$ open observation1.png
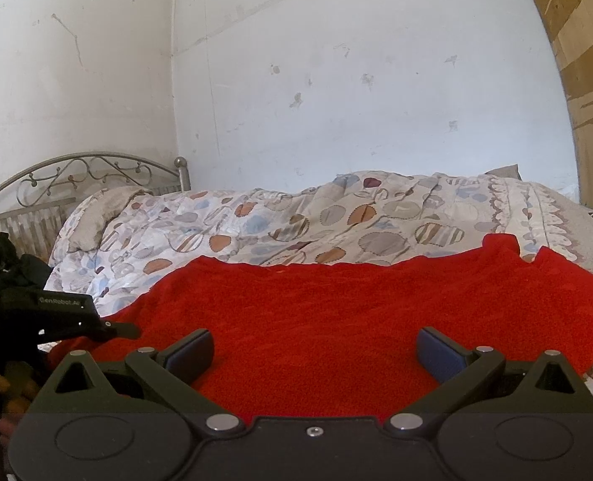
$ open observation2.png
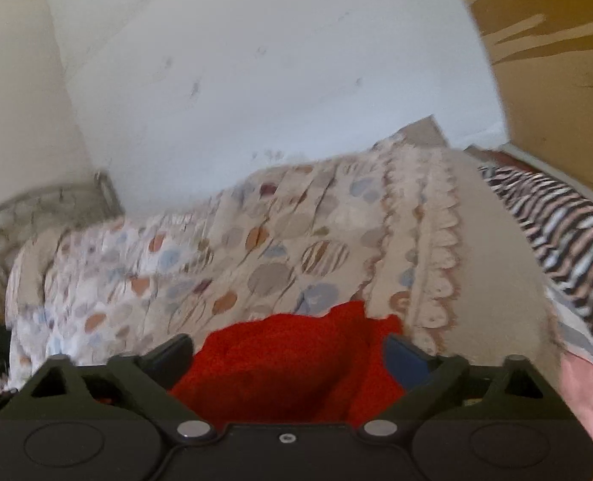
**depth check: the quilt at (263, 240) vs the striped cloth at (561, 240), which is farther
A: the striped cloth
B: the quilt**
B

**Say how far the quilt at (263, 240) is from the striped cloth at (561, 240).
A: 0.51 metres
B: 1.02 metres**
A

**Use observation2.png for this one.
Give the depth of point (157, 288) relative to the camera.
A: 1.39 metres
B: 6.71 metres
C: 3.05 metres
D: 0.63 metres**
D

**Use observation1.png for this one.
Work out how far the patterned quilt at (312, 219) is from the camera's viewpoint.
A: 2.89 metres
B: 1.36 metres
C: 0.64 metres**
C

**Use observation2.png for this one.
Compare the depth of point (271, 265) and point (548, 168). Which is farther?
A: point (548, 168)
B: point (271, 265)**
A

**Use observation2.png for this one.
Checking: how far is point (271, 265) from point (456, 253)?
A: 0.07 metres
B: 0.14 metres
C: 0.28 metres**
C

